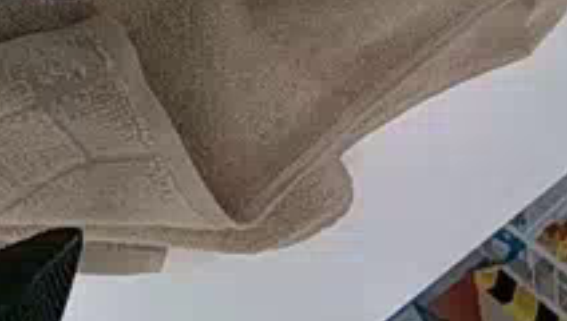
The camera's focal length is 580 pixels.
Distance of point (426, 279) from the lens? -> 47.3 cm or so.
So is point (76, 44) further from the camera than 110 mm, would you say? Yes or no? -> yes
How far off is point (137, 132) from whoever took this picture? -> Approximately 21.1 cm.
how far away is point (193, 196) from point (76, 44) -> Best guess: 7.0 cm.
